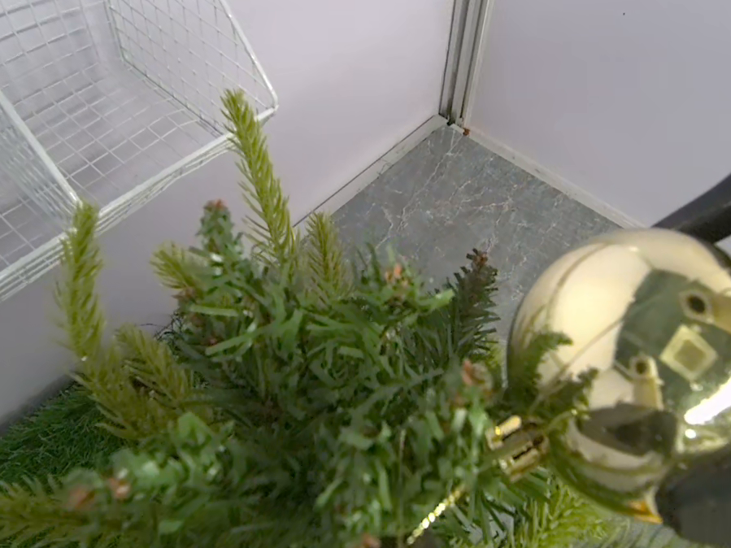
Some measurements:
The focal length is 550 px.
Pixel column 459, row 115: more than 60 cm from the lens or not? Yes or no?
Yes
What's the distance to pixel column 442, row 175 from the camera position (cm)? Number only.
70.5
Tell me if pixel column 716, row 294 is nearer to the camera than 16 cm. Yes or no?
Yes
